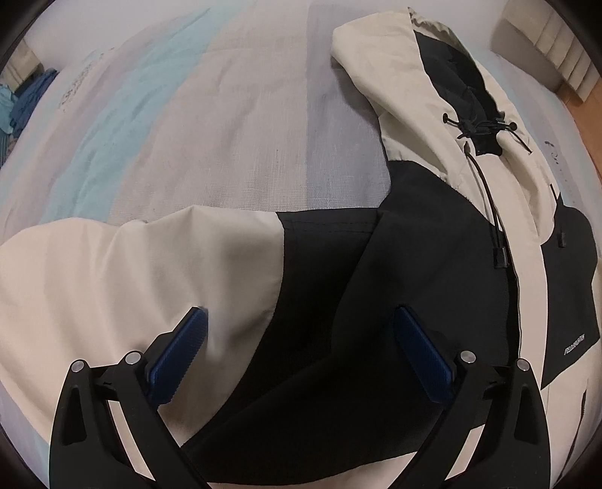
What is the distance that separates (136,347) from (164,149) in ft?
0.48

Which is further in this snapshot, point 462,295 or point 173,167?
point 173,167

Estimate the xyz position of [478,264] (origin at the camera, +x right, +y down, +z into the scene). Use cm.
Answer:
(10.7, 0.9, 10.8)

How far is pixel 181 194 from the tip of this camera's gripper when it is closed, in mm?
107

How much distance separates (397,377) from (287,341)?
0.187 ft

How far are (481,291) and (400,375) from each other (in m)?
0.07

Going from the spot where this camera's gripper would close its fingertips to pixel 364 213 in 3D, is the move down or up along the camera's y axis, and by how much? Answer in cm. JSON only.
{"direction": "up", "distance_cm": 5.5}

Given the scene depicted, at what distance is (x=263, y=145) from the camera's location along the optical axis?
0.495 feet

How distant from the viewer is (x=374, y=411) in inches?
3.33

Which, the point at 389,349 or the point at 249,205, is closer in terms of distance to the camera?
the point at 389,349

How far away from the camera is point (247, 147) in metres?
0.15

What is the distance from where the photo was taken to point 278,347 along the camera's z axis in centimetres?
10.4

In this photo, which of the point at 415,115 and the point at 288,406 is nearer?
the point at 288,406

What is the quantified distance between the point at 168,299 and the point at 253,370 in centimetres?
5.6

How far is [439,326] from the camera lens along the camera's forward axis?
0.10 m

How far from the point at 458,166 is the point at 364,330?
4.77 inches

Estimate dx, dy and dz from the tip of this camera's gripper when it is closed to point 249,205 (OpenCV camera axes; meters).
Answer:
(-0.031, -0.062, 0.008)

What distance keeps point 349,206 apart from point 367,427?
0.12m

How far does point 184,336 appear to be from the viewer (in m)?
0.08

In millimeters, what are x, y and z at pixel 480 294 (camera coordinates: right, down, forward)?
(107, 27, 103)

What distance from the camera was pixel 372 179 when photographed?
145 mm

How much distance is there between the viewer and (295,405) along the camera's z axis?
8.9 centimetres

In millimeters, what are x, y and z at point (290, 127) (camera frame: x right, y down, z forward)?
(-6, -91, 155)

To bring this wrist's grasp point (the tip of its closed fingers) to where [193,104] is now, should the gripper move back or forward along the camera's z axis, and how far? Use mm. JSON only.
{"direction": "forward", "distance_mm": 36}

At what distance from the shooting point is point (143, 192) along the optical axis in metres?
0.14
